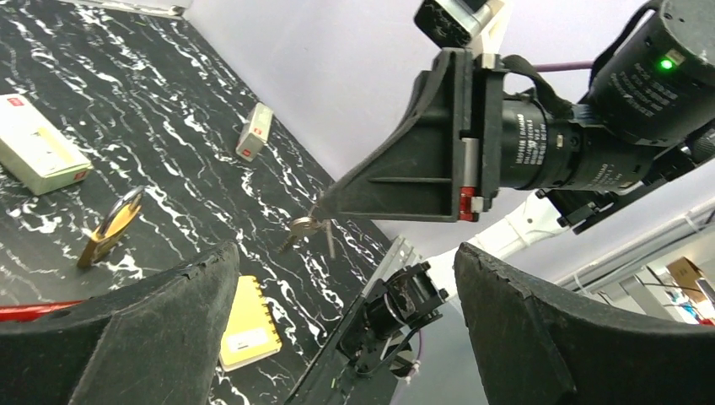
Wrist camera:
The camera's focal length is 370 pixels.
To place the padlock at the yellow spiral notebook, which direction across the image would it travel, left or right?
right
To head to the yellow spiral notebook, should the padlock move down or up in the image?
down
